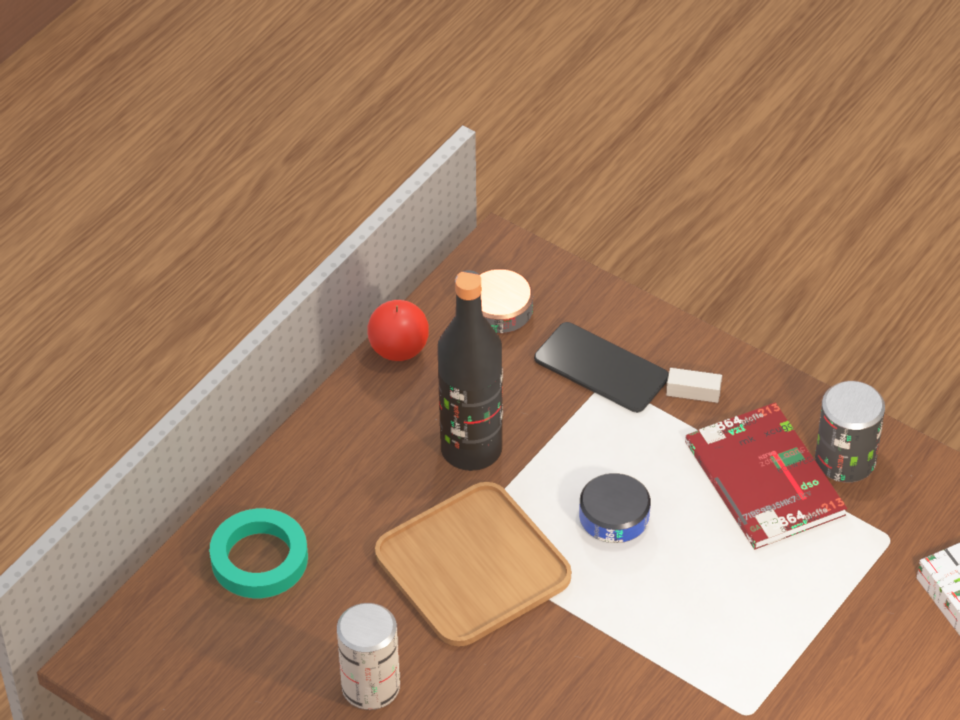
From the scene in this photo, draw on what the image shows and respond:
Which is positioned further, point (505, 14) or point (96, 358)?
point (505, 14)

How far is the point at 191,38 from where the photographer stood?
4.73 metres

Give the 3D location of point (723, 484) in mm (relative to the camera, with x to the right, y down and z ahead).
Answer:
(292, 149, 3238)

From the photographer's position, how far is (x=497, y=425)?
3.24 metres

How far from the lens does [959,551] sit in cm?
314.4

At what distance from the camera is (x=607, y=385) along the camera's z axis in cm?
334.9

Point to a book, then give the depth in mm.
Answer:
(765, 476), 3246 mm

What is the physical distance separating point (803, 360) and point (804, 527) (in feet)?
3.45

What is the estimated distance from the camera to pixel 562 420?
130.93 inches

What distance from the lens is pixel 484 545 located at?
10.484 ft

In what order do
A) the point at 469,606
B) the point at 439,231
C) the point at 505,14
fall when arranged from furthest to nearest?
the point at 505,14
the point at 439,231
the point at 469,606

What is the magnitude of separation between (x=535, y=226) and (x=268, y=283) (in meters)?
0.45

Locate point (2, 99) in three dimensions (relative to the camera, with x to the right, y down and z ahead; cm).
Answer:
(-82.0, -44.7, 463.5)

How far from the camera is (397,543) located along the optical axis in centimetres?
319.9

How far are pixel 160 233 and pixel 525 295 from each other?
1172 mm

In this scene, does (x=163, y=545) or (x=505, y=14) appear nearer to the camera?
(x=163, y=545)

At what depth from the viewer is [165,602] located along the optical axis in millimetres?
3151

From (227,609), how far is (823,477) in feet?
2.39
